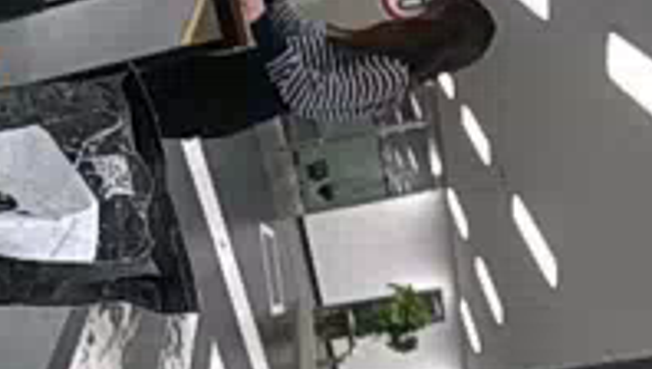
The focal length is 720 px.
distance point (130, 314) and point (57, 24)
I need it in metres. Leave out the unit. 1.38
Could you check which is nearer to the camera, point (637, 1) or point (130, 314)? point (130, 314)
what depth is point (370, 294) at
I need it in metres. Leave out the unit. 7.05
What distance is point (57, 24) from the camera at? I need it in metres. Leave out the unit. 3.08
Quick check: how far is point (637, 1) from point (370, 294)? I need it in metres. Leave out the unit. 3.84
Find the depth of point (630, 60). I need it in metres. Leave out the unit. 4.05
